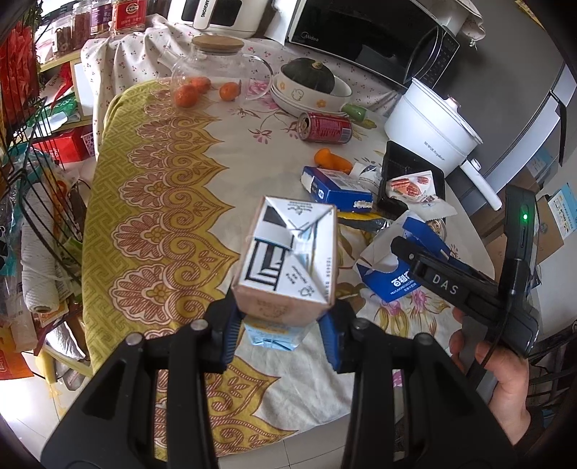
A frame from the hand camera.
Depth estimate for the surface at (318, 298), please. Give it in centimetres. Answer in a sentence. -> Along the camera's viewing axis, the surface at (318, 298) is 7.6 centimetres out.
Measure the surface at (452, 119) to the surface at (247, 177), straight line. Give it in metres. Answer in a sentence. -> The vector from the surface at (452, 119) to the surface at (247, 177) has a length of 0.423 metres.
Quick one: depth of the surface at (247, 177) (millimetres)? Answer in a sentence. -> The surface at (247, 177) is at a depth of 270 millimetres.
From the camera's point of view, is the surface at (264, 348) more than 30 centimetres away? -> no
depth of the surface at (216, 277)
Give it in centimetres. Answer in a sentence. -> The surface at (216, 277) appears at a camera distance of 19.5 centimetres.
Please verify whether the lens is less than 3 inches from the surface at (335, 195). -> no
